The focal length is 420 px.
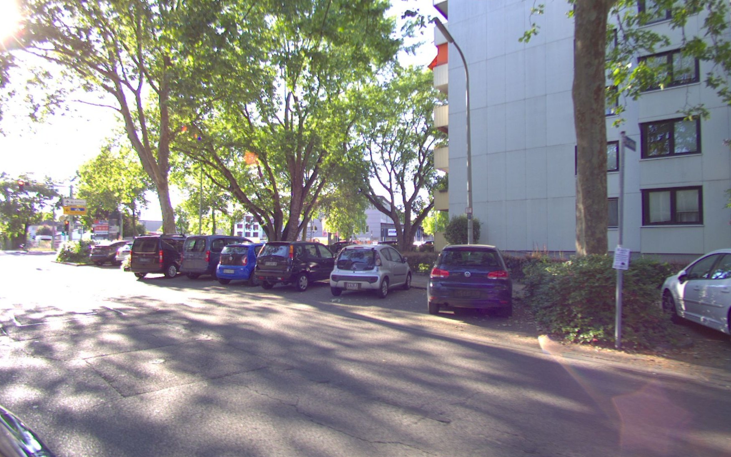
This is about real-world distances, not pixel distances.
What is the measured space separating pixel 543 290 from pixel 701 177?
473 inches

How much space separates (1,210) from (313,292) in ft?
213

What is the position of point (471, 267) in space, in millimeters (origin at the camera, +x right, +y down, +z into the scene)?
(2094, 755, 8314)

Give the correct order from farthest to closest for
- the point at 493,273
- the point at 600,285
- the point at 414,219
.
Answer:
the point at 414,219 > the point at 493,273 > the point at 600,285

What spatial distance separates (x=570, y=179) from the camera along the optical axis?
2201 cm

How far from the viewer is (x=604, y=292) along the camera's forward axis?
659 cm

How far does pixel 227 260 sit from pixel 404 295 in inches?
252

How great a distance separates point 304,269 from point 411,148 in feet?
129

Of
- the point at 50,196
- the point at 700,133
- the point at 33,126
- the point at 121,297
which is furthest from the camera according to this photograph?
the point at 50,196

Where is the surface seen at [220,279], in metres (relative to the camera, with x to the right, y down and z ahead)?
(-5.19, 1.79, 14.74)

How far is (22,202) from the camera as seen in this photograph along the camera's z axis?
5573 cm

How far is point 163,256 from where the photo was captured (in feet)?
55.7

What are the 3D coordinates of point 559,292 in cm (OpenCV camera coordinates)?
(329, 104, 715)

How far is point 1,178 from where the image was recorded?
55605 millimetres

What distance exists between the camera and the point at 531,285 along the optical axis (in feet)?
35.6

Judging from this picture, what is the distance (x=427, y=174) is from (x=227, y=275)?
1551 inches

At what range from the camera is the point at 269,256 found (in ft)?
42.4

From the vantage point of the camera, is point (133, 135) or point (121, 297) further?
point (133, 135)

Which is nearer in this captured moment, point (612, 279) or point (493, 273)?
point (612, 279)

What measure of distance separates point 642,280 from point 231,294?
33.0 ft

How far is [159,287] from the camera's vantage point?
13987 millimetres

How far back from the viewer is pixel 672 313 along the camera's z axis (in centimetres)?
620

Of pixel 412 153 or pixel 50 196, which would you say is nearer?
pixel 412 153
